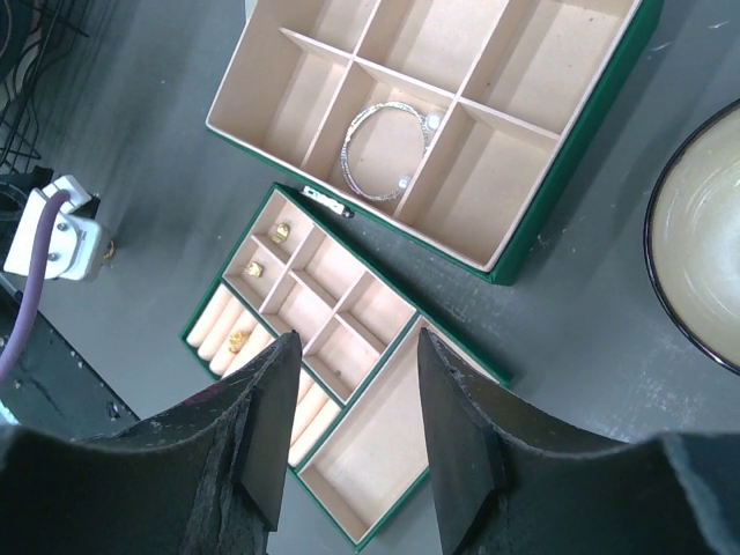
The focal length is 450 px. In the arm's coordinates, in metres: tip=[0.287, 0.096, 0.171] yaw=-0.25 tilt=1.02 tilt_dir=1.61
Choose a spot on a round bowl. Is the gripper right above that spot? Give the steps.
Round bowl: pixel (692, 222)
Where the gripper would land: (464, 331)
Error right in the picture ≈ 0.119 m
Error up in the picture ≈ 0.055 m
Picture right, in the arm's axes = (cos(yaw), sin(yaw)) = (cos(-0.25), sin(-0.25)) = (0.969, -0.247)
Picture up, in the arm's axes = (-sin(yaw), cos(yaw)) = (0.247, 0.969)
Move = error right × picture right + error up × picture up = 0.119 × (0.969, -0.247) + 0.055 × (0.247, 0.969) = (0.129, 0.024) m
New position = tip + move = (0.287, 0.096) + (0.129, 0.024) = (0.416, 0.120) m
Length of the move = √(0.129² + 0.024²) = 0.131 m
Lined up (within 0.02 m)? 0.131 ≥ 0.02, so no
